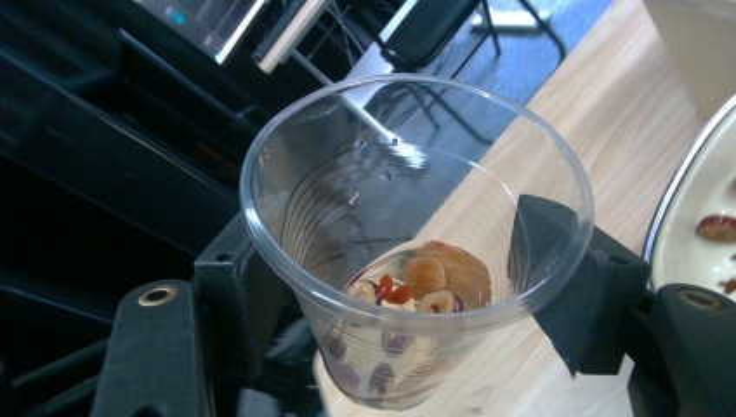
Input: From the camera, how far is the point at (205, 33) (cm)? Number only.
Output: 143.4
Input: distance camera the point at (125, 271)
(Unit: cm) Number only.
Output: 127.2
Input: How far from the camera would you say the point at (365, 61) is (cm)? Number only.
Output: 167.8
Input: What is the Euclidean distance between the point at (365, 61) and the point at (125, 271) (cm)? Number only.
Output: 126.2
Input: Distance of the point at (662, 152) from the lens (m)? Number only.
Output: 0.300
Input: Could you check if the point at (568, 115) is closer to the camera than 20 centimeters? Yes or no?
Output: No
